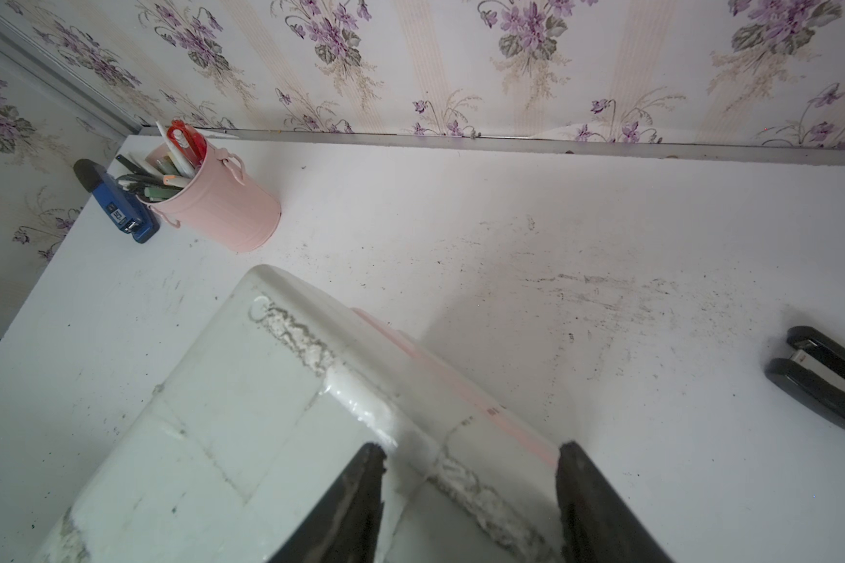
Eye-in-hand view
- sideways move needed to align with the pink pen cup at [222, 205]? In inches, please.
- Roughly 11.2 in to the left.
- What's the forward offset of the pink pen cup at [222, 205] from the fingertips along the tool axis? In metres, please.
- 0.309 m in the pointing direction.
